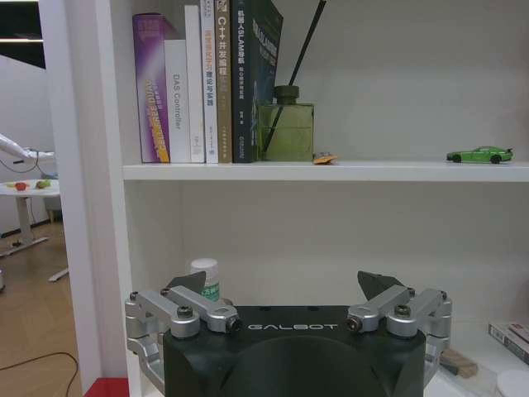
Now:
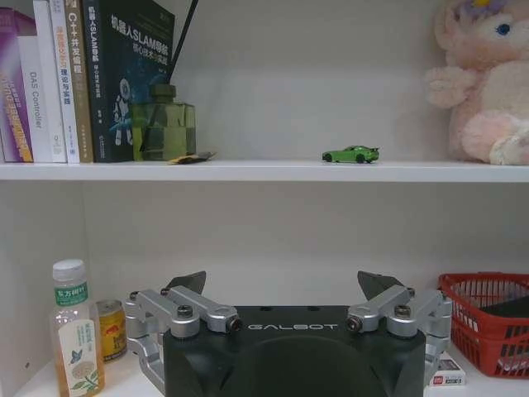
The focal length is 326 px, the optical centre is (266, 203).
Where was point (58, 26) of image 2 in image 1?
[207, 29]
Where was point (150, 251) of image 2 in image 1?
[246, 250]
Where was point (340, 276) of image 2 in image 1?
[435, 275]
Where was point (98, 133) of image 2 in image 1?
[239, 134]
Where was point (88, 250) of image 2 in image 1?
[184, 249]
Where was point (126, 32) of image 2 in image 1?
[257, 35]
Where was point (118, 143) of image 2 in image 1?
[252, 144]
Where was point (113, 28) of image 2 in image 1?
[253, 31]
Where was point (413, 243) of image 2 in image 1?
[510, 243]
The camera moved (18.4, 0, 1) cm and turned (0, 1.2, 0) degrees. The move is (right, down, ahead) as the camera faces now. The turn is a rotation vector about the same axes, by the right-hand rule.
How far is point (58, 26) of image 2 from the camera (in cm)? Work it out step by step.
Match in image 1: (207, 29)
Lens distortion: small
Without the rotation = (207, 29) rotated by (0, -1.2, 0) degrees = (200, 28)
Parallax in x = 200 - 58 = 142 px
Pixels from centre = 200 - 266 = -66 px
Depth = (focal length · move right - pixels from centre · move ahead) / parallax = (326 · 18.4 - (-66) · 1) / 142 = (5998.4 - (-66)) / 142 = 6064.4 / 142 = 42.7 cm
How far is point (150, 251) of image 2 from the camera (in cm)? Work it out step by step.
Match in image 1: (246, 250)
Lens distortion: small
Without the rotation = (246, 250) rotated by (0, -1.2, 0) degrees = (239, 250)
Parallax in x = 239 - 150 = 89 px
Pixels from centre = 239 - 266 = -27 px
Depth = (focal length · move right - pixels from centre · move ahead) / parallax = (326 · 18.4 - (-27) · 1) / 89 = (5998.4 - (-27)) / 89 = 6025.4 / 89 = 67.7 cm
